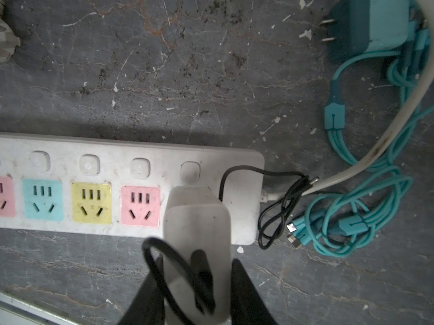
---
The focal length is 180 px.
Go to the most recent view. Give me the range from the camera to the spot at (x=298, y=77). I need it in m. 0.175
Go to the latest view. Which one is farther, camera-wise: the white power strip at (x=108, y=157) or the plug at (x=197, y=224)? white power strip
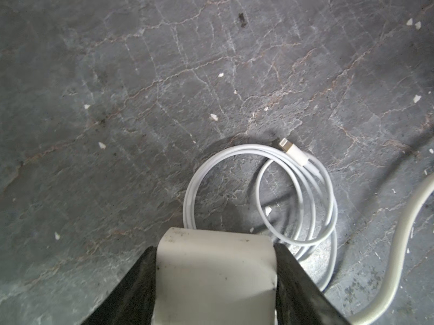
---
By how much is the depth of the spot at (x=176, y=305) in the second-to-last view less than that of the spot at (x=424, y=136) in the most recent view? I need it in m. 0.074
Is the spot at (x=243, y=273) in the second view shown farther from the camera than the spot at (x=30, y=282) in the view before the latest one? No.
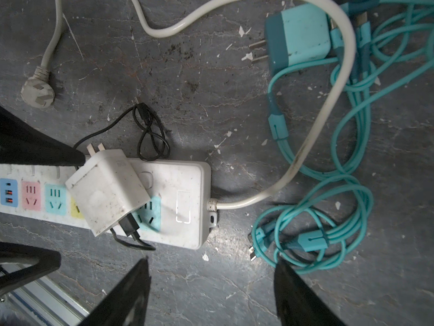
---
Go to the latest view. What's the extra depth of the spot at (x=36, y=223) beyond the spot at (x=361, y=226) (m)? 0.110
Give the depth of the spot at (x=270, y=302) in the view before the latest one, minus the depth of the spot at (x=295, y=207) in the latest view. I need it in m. -0.083
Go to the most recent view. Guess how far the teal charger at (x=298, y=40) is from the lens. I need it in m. 0.145
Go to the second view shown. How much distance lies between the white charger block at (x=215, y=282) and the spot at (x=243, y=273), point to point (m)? 0.013
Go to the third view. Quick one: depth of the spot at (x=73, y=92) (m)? 0.236
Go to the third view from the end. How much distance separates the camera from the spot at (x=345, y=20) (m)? 0.152
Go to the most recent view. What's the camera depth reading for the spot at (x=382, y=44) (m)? 0.152
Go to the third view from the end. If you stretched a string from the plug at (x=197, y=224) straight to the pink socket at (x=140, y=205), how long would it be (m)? 0.092
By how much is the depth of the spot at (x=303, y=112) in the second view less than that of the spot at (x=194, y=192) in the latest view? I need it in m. 0.044
